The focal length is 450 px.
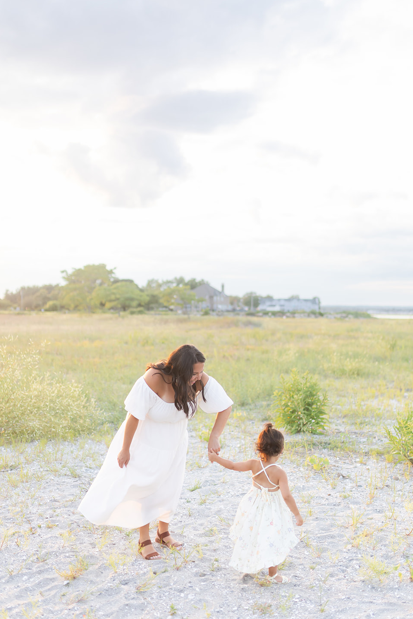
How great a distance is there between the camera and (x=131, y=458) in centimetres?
330

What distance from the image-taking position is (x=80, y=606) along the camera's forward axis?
2.85 m

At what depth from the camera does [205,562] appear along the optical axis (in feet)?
11.1

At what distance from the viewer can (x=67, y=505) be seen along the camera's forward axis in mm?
4371

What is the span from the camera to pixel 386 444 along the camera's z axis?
6.29 m

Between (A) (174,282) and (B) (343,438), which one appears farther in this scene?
(A) (174,282)

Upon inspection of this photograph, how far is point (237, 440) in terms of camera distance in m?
6.61

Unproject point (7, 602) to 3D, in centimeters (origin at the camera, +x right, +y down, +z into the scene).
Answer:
(-127, 187, 291)

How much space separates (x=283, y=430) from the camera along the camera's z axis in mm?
7053

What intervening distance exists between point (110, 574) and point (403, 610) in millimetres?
1942

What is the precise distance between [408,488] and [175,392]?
3141 mm

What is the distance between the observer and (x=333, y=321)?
4238 cm

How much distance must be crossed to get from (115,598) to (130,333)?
59.1 ft

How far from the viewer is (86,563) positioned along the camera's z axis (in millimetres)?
3328

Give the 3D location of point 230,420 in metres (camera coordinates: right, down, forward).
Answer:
(0.40, 1.88, 7.60)

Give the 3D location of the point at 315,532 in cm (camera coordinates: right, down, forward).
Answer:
(92, 190, 384)

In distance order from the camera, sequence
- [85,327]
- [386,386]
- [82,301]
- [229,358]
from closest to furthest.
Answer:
[386,386] → [229,358] → [85,327] → [82,301]

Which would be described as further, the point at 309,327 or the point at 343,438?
the point at 309,327

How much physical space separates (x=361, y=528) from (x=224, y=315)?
175 ft

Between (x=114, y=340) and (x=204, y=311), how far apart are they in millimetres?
38159

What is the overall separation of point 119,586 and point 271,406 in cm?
519

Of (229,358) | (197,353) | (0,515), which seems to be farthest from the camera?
(229,358)

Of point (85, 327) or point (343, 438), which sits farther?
point (85, 327)
